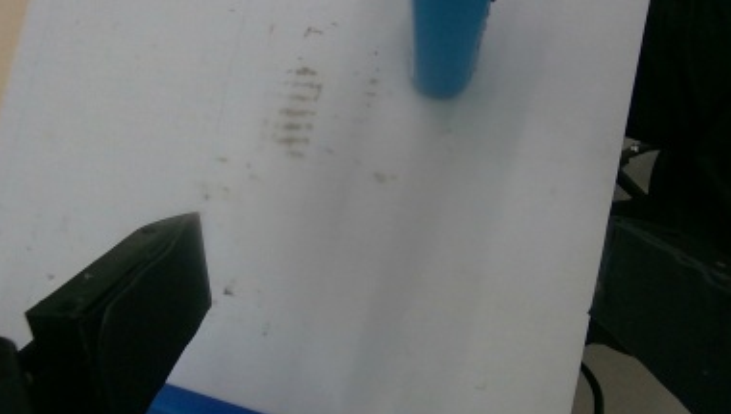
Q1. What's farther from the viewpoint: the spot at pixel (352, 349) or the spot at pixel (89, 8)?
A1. spot at pixel (89, 8)

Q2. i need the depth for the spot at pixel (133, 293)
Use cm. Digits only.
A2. 6.7

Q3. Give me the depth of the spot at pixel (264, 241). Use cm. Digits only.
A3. 31.8

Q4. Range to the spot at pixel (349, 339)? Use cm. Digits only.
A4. 30.3

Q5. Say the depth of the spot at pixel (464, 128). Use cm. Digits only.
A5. 31.1

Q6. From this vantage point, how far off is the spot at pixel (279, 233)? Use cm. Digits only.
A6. 31.8

